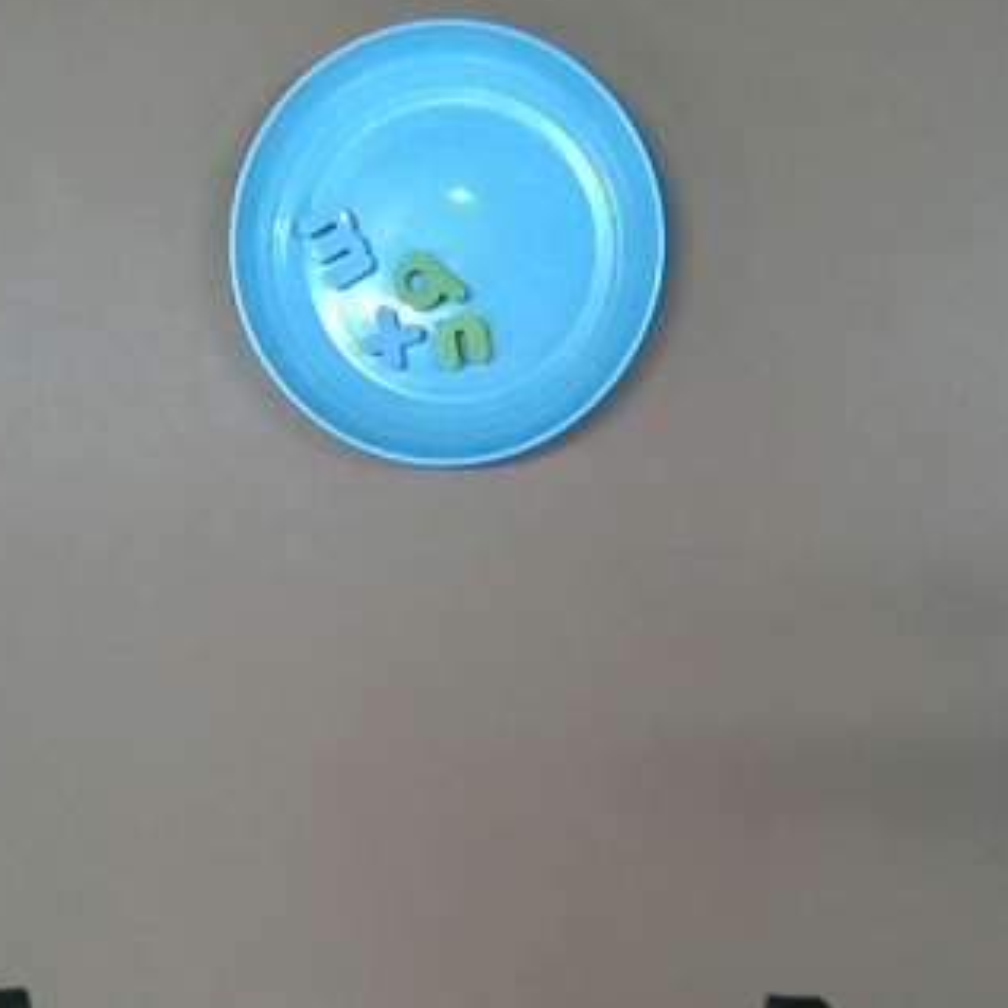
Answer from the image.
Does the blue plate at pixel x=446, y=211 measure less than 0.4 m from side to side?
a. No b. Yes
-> b
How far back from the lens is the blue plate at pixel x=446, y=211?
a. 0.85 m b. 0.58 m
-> b
